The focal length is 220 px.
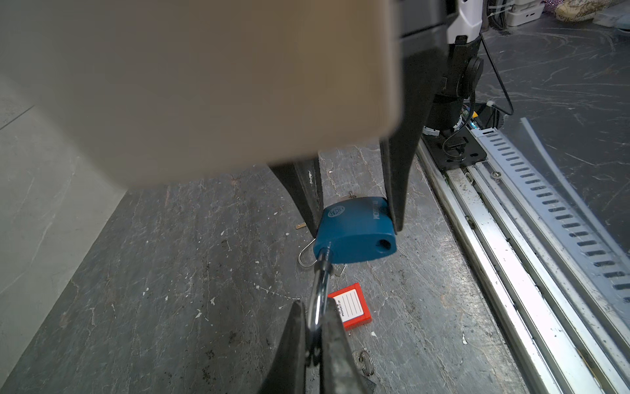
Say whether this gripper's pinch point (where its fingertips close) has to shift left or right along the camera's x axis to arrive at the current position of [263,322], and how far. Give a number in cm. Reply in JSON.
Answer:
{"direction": "left", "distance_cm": 6.7}

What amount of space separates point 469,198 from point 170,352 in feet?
1.521

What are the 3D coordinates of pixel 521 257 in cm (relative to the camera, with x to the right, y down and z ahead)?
(24.5, 7.8, 26.1)

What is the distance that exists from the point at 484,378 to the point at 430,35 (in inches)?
11.14

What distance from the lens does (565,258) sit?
0.242m

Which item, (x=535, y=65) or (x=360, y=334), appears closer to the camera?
(x=360, y=334)

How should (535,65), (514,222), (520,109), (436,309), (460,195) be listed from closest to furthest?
1. (436,309)
2. (514,222)
3. (460,195)
4. (520,109)
5. (535,65)

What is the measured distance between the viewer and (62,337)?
0.366 meters

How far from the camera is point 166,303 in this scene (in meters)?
0.351

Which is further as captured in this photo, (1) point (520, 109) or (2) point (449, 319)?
(1) point (520, 109)

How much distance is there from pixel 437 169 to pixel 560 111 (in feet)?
0.708

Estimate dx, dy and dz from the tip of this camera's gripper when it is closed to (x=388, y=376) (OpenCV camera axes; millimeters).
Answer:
(77, 131, 132)

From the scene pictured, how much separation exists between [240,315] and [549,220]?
0.412 meters

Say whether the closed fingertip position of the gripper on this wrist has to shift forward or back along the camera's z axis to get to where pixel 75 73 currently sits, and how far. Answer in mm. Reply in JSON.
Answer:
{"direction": "back", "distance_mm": 54}

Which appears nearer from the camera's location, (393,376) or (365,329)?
(393,376)

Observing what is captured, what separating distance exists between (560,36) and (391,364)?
68.2 centimetres

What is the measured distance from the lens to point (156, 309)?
348 mm

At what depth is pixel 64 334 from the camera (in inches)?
14.45

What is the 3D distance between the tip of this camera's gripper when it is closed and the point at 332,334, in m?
0.023

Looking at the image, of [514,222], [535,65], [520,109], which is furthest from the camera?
[535,65]

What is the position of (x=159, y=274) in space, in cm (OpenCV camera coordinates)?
(-27.4, 14.5, 38.9)

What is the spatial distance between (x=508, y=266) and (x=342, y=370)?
11.51 inches

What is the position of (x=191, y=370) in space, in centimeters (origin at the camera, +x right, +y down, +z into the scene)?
(-15.7, 21.9, 28.2)

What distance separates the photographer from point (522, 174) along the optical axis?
31.3 cm

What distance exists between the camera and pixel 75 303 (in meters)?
0.402

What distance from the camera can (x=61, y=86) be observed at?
0.135 ft

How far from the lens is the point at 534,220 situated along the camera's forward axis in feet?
0.896
